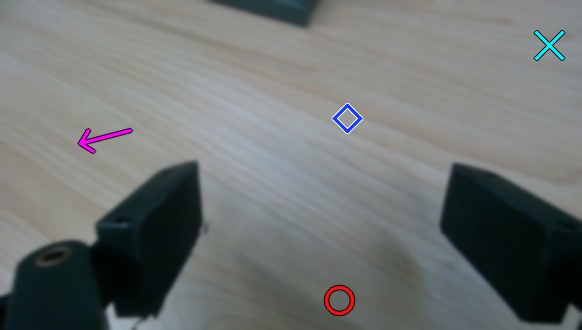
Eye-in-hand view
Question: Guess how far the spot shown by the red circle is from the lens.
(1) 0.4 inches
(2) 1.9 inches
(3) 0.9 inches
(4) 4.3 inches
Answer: 4

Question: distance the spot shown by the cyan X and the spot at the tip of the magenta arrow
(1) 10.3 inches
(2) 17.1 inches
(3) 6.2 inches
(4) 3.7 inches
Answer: 1

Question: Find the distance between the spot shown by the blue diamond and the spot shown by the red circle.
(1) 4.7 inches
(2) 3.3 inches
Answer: 2

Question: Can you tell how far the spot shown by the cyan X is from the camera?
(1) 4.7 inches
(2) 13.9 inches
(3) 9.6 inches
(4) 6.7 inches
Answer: 4

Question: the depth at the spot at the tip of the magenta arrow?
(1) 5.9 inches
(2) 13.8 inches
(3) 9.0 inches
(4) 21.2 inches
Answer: 1

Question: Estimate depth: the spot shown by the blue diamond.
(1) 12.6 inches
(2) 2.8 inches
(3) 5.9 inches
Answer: 3

